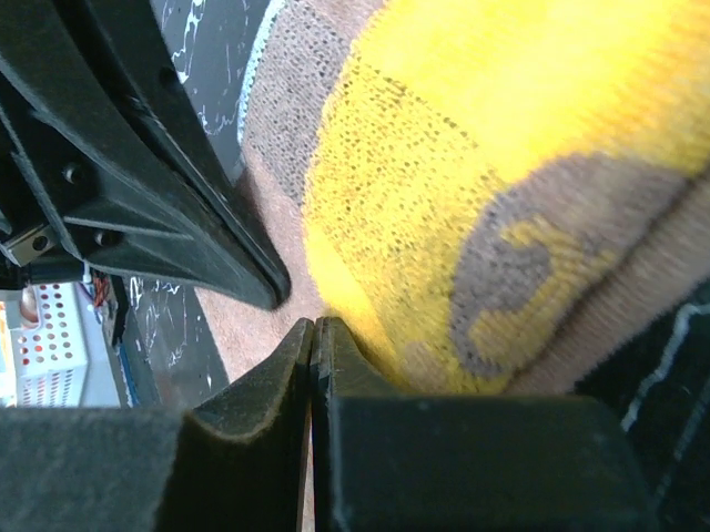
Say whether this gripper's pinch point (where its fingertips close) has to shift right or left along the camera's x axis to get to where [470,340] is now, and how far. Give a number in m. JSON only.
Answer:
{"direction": "right", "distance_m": 0.035}

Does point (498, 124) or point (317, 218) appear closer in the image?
point (498, 124)

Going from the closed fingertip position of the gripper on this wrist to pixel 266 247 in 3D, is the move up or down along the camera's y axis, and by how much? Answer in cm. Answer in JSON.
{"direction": "up", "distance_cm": 2.5}

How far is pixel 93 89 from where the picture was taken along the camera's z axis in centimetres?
13.8

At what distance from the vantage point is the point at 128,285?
1.335 ft

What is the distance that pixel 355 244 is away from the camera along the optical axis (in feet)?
0.41

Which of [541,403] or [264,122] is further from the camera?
[264,122]

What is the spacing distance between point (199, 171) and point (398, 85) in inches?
3.11

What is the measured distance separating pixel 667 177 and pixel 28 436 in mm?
82

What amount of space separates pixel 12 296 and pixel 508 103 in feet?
1.58

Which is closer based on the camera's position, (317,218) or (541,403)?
(541,403)

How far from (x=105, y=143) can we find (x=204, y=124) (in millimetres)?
101

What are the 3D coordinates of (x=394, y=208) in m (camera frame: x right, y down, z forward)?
(0.009, -0.013, 0.112)

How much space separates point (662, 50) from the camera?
0.221 feet

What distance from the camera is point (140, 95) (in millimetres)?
148

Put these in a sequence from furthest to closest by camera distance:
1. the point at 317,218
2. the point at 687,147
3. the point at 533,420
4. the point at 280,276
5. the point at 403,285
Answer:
the point at 280,276
the point at 317,218
the point at 403,285
the point at 687,147
the point at 533,420

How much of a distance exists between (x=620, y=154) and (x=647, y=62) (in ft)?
0.04

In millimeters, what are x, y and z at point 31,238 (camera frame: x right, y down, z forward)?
(-118, -10, 171)

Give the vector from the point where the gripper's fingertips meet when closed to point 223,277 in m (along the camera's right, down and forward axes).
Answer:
(-0.034, -0.015, 0.018)

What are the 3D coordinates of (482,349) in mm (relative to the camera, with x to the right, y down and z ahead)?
(25, 17, 96)

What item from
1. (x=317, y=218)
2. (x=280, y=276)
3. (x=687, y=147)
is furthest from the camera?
(x=280, y=276)

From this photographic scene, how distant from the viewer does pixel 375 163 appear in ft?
0.38

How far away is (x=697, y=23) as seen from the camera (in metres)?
0.07

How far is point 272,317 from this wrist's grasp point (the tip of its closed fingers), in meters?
0.03

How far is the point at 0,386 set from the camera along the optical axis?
610 mm

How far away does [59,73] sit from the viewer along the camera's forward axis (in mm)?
131

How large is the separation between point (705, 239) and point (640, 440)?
0.06 metres
